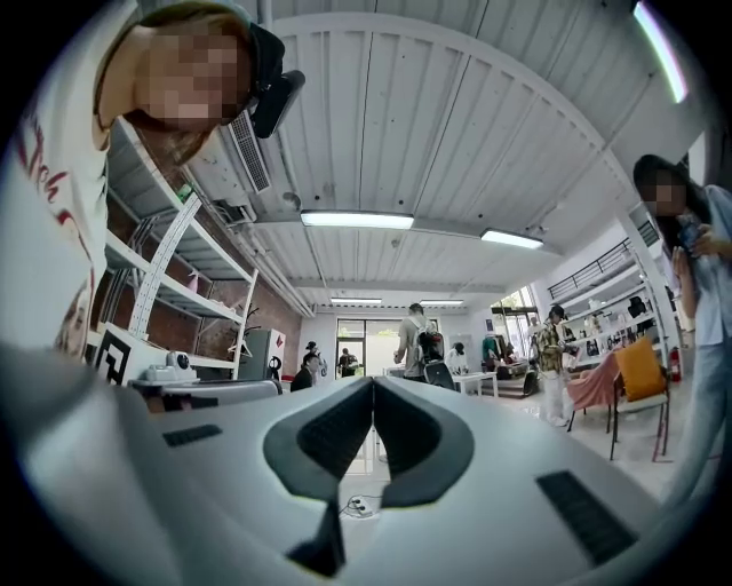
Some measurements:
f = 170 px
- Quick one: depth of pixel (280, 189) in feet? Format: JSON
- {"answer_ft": 5.7}
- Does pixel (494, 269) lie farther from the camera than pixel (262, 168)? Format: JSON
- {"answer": true}
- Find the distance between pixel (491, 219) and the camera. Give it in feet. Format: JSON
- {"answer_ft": 6.9}
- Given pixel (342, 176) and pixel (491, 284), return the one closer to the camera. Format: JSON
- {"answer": "pixel (342, 176)"}
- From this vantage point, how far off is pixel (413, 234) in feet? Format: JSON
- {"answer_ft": 8.3}
